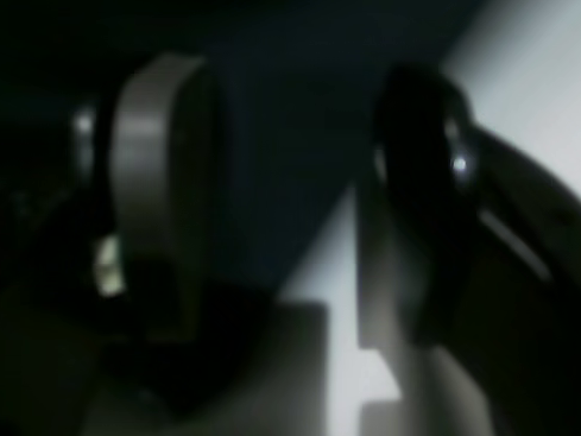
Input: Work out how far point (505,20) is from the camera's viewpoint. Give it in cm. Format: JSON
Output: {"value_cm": 13.4}
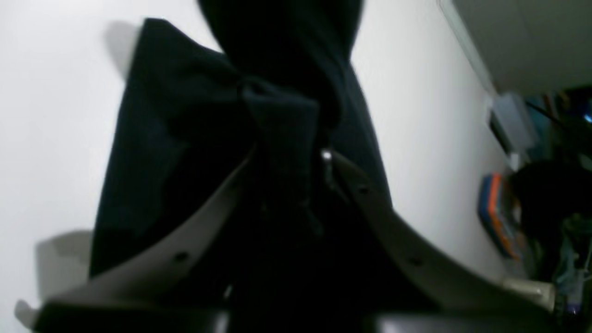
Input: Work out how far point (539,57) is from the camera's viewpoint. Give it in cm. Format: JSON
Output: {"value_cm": 52.6}
